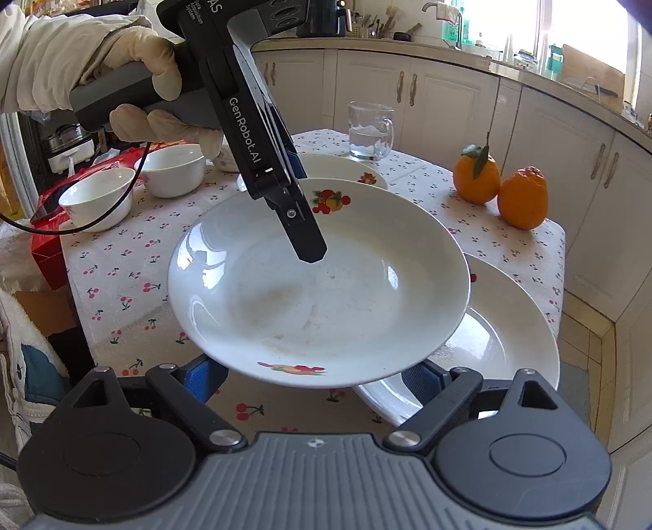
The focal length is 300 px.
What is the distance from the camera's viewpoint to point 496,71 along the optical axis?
724 mm

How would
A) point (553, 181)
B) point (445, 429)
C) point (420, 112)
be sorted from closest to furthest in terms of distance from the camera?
point (445, 429) → point (553, 181) → point (420, 112)

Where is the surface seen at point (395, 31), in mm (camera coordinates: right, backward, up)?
(450, -1245, 1405)

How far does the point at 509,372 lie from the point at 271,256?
0.639ft

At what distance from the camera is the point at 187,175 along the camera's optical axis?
35.4 centimetres

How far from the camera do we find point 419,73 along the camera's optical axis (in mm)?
952

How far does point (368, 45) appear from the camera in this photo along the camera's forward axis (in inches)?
38.77

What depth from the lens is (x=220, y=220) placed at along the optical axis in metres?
0.168

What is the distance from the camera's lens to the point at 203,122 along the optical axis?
0.159 metres

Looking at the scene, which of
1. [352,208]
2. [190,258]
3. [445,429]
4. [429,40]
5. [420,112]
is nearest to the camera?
[445,429]

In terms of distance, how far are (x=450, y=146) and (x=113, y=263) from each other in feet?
3.946

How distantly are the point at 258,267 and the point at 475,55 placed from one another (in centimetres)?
113.6

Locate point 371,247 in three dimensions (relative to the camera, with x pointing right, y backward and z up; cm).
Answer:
(3.7, -19.8, 2.2)

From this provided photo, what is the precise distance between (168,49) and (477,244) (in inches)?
14.17

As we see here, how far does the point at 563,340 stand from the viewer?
2.873ft

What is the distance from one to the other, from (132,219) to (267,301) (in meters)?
0.287

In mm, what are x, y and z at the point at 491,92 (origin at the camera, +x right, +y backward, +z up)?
(638, -809, 682)

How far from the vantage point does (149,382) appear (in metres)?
0.076

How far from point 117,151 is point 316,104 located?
0.983m

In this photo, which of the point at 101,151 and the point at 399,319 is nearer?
the point at 399,319

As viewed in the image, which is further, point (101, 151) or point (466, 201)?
point (101, 151)

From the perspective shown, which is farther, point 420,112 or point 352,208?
point 420,112

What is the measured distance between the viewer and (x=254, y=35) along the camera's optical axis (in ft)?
0.480
